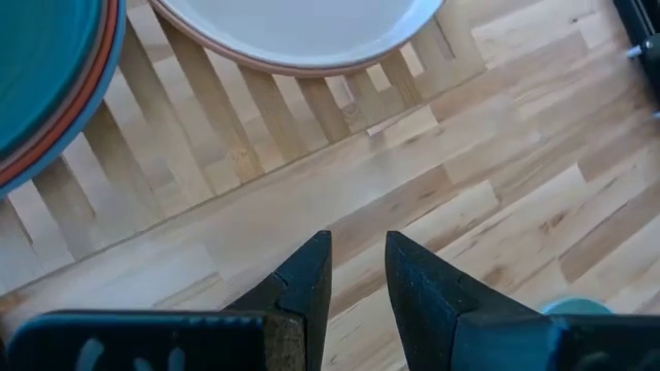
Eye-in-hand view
Estimate the sideways and vertical offset of the terracotta red plate at pixel (22,159) from the gripper's line of sight. No need to be exact.
Answer:
Shift it 5 inches left and 1 inch up.
What distance lies between the teal plate at pixel (48,27) and the tips of the gripper? No need to be exact.
Answer:
It's 6 inches.
I want to know how far the terracotta red plate at pixel (22,159) is from the camera. No need to be exact.
Answer:
Its depth is about 5 inches.
